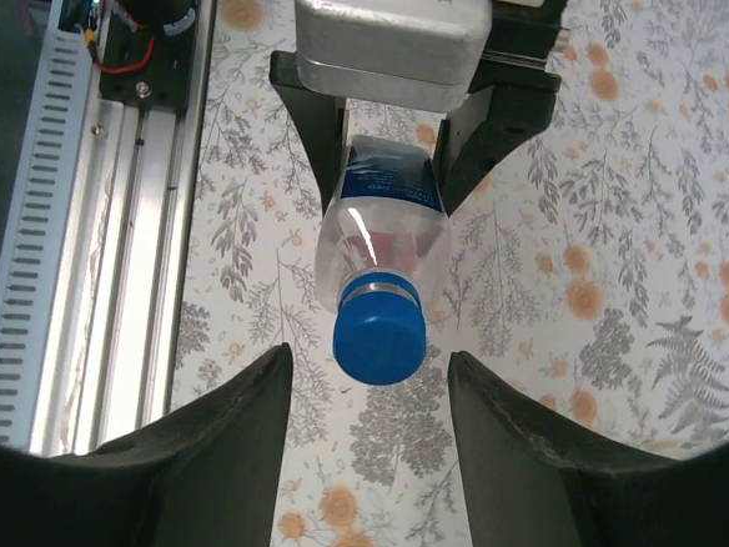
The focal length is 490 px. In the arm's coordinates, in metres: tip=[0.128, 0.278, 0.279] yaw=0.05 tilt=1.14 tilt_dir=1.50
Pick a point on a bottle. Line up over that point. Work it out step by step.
Bottle: pixel (386, 230)
Where the gripper would land: (365, 363)
Offset right in the image: about 0.011 m
Offset up in the image: about 0.053 m
Image right, in the arm's axes = (cos(yaw), sin(yaw)) = (cos(0.05), sin(0.05)) = (0.999, 0.050)
Image up, in the arm's axes = (-sin(yaw), cos(yaw)) = (-0.050, 0.999)
Move = offset right * image right + offset up * image up = 0.011 * (0.999, 0.050) + 0.053 * (-0.050, 0.999) = (0.008, 0.053) m
New position = tip + move = (0.128, 0.278) + (0.008, 0.053) = (0.136, 0.331) m
Length of the move = sqrt(0.008^2 + 0.053^2) = 0.054 m
Lined up already (within 0.02 m)? 0.054 >= 0.02, so no
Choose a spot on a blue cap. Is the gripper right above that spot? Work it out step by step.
Blue cap: pixel (380, 341)
Where the gripper would land: (365, 363)
Offset right in the image: about 0.003 m
Offset up in the image: about 0.007 m
Image right, in the arm's axes = (cos(yaw), sin(yaw)) = (cos(0.05), sin(0.05)) = (0.999, 0.050)
Image up, in the arm's axes = (-sin(yaw), cos(yaw)) = (-0.050, 0.999)
Move = offset right * image right + offset up * image up = 0.003 * (0.999, 0.050) + 0.007 * (-0.050, 0.999) = (0.003, 0.007) m
New position = tip + move = (0.128, 0.278) + (0.003, 0.007) = (0.131, 0.285) m
Length of the move = sqrt(0.003^2 + 0.007^2) = 0.008 m
Lined up (within 0.02 m)? 0.008 < 0.02, so yes
